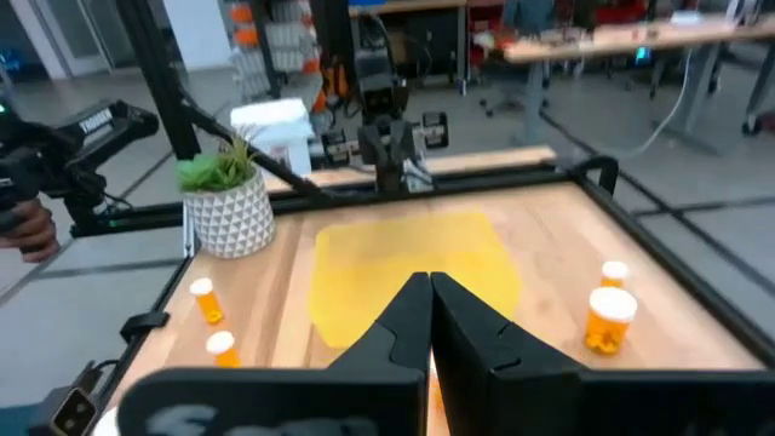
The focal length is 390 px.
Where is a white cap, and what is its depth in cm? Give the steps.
Position in the image: (612, 302)
Edge pixels: (590, 304), (637, 304)
Size in the image = 637 - 590 = 47 px
Physical size ≈ 4.8 cm
Depth = focal length · physical size / size in the image = 390 · 4.8 / 47 = 39.8 cm
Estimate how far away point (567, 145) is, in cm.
294.2
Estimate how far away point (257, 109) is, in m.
2.331
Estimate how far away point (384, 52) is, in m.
0.566
